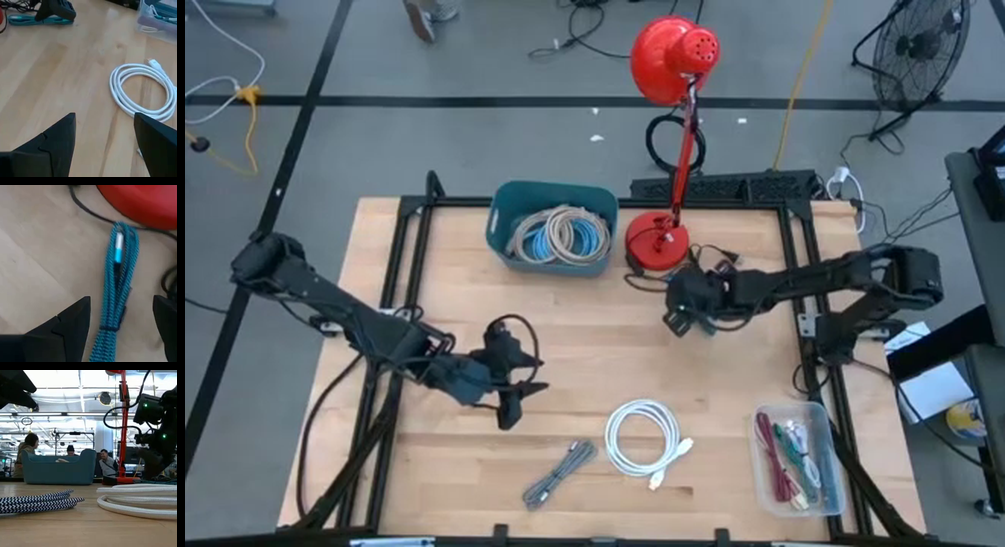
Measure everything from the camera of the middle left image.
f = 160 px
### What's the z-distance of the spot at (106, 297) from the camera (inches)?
4.6 in

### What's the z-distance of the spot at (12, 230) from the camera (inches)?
5.2 in

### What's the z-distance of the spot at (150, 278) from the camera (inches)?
5.3 in

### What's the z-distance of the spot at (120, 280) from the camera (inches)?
4.7 in

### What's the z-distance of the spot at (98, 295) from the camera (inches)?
5.1 in

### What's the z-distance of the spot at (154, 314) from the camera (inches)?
3.9 in

